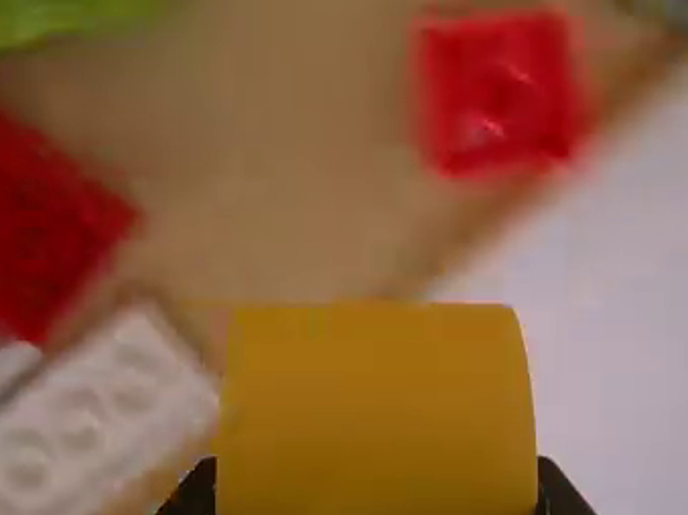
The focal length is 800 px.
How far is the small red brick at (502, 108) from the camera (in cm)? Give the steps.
True span ≈ 3.4 cm
Endpoints: (494, 10), (509, 174)
Span in the image = √((509 - 494)² + (174 - 10)²) = 165 px
Distance = focal length × true span / span in the image = 800 × 3.4 / 165 = 16.5 cm
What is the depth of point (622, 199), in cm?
18.7
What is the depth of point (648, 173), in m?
0.186
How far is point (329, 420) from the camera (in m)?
0.080
